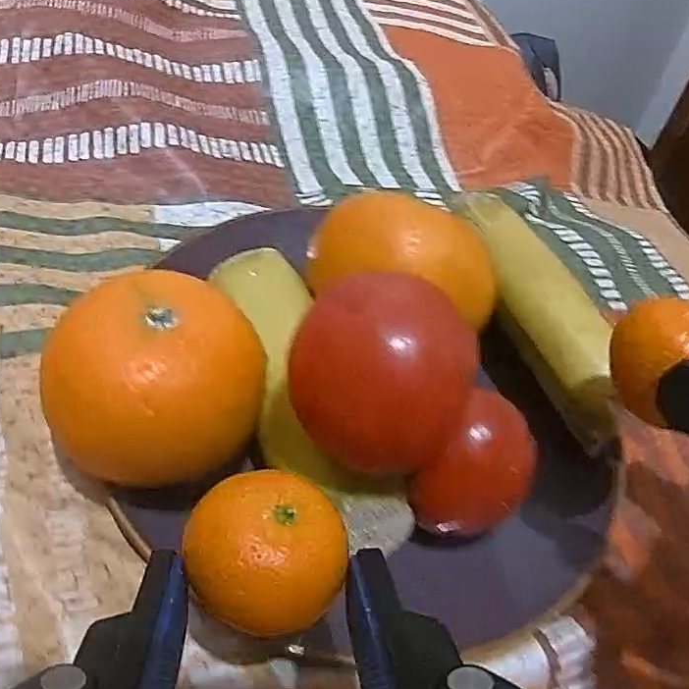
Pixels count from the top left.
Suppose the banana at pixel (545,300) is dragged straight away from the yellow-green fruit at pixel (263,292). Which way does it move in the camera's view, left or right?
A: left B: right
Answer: B: right
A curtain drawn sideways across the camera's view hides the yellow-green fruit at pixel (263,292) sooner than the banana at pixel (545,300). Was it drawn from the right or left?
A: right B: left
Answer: B: left
